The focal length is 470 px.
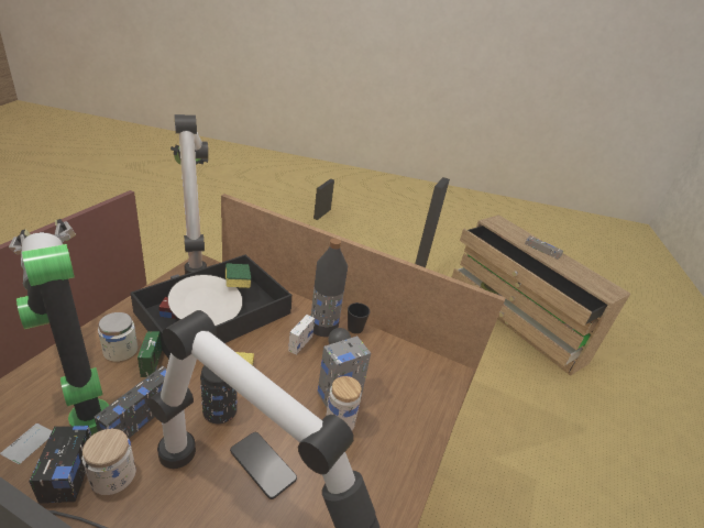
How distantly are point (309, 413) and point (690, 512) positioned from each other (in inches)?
79.78

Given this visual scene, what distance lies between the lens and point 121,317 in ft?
3.975

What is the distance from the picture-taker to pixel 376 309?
1.628 meters

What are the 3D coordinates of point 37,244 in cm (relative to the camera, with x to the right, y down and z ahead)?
(-67.9, -4.2, 101.6)

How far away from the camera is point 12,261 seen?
1.366m

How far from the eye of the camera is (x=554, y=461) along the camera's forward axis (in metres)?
2.022

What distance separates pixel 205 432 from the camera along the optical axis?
3.571 feet

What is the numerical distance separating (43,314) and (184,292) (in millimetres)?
471

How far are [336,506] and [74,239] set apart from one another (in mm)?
1293

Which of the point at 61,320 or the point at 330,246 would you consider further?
the point at 330,246

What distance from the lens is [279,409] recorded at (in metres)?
0.708

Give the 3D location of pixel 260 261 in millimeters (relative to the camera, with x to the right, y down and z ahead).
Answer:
(-346, -10, 1768)

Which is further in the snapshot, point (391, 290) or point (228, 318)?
point (391, 290)

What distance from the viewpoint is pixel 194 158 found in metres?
1.416

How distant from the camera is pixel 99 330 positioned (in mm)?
1181

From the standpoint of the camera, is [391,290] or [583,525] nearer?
[391,290]

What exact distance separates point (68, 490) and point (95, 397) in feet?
0.606
